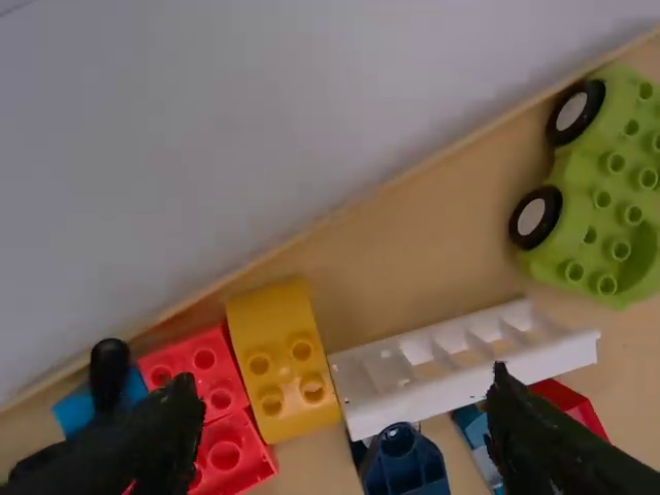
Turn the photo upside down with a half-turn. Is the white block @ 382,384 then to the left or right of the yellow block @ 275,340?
left
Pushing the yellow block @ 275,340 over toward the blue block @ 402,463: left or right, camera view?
right
